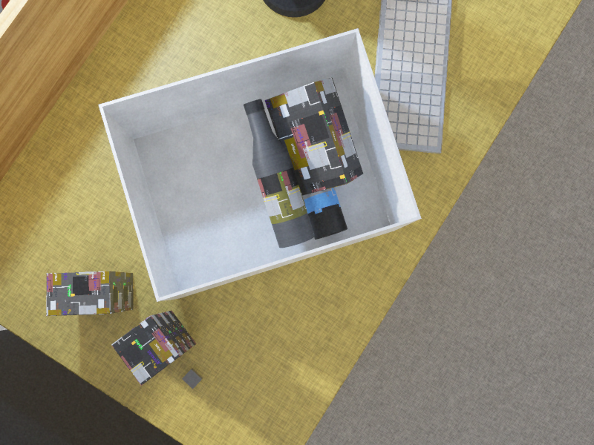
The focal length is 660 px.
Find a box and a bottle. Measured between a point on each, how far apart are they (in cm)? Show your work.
Box: at (89, 293), depth: about 99.5 cm
Bottle: at (278, 181), depth: about 101.7 cm
Difference in the image plane: about 33.0 cm
Depth difference = 101.7 - 99.5 = 2.2 cm
Total distance = sqrt(difference in the image plane^2 + depth difference^2) = sqrt(33.0^2 + 2.2^2) = 33.1 cm
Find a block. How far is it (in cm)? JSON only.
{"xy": [192, 378], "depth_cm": 113.5}
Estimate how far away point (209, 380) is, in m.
1.15
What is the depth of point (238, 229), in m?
1.18
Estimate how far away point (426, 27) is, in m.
1.21
